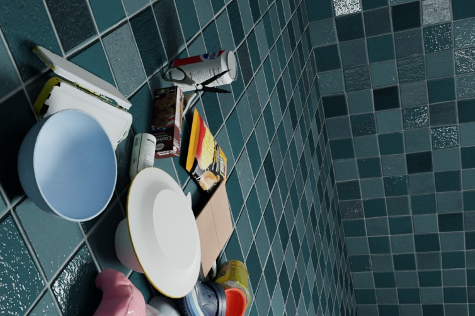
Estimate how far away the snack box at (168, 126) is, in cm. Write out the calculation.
Edge pixels: (169, 87), (164, 158)
True size ~ 14.2 cm
Size in pixels = sqrt((169 - 164)**2 + (158 - 87)**2) = 71 px
Focal length ~ 580 px
Depth = focal length * true size / size in pixels = 580 * 14.2 / 71 = 116.0 cm
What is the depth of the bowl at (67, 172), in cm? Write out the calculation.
Edge pixels: (71, 109), (71, 221)
True size ~ 15.1 cm
Size in pixels = 221 - 109 = 112 px
Depth = focal length * true size / size in pixels = 580 * 15.1 / 112 = 78.2 cm
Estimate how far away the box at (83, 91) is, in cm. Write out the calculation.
Edge pixels: (33, 50), (130, 102)
True size ~ 16.9 cm
Size in pixels = sqrt((130 - 33)**2 + (102 - 50)**2) = 110 px
Depth = focal length * true size / size in pixels = 580 * 16.9 / 110 = 89.1 cm
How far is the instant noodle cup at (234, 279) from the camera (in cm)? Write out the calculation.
Edge pixels: (218, 270), (252, 300)
True size ~ 10.8 cm
Size in pixels = sqrt((252 - 218)**2 + (300 - 270)**2) = 45 px
Depth = focal length * true size / size in pixels = 580 * 10.8 / 45 = 139.2 cm
